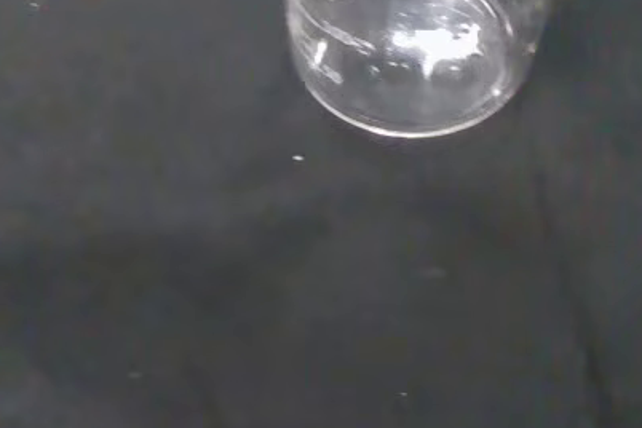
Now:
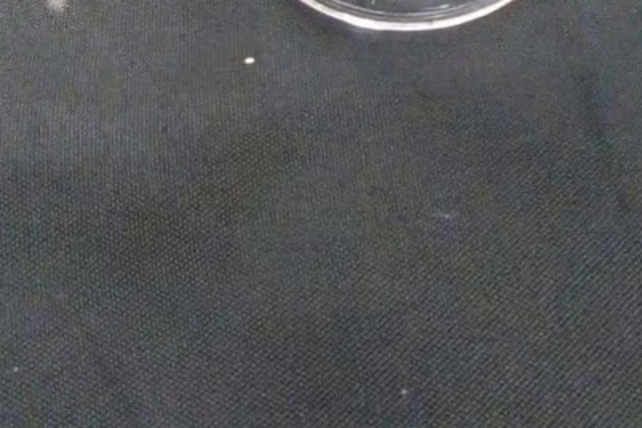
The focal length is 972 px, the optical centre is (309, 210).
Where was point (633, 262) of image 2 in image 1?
[567, 308]
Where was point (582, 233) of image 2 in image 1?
[532, 287]
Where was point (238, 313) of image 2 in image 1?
[290, 338]
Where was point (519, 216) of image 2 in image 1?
[489, 273]
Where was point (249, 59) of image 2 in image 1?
[298, 157]
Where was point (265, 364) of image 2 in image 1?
[309, 374]
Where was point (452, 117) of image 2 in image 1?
[443, 201]
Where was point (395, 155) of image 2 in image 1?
[401, 228]
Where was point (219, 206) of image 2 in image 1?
[277, 263]
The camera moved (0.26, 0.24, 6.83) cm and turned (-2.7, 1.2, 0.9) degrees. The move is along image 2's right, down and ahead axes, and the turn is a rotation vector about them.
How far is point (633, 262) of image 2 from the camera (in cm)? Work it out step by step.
Same point in image 1: (567, 308)
Lens distortion: small
Without the rotation = (567, 308) rotated by (2.7, -1.2, -0.9) degrees = (546, 258)
Disparity in x = 546 - 633 = -87 px
Pixels from centre = 546 - 309 = 237 px
Depth = (focal length × move right - pixels from centre × move ahead) / disparity = (972 × 0.26 - 237 × 6.83) / (-87) = (252.72 - 1618.71) / (-87) = -1365.99 / (-87) = 15.7 cm
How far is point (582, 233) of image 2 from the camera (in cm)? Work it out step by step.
Same point in image 1: (532, 287)
Lens distortion: small
Without the rotation = (532, 287) rotated by (2.7, -1.2, -0.9) degrees = (511, 237)
Disparity in x = 511 - 582 = -71 px
Pixels from centre = 511 - 309 = 202 px
Depth = (focal length × move right - pixels from centre × move ahead) / disparity = (972 × 0.26 - 202 × 6.83) / (-71) = (252.72 - 1379.66) / (-71) = -1126.94 / (-71) = 15.9 cm
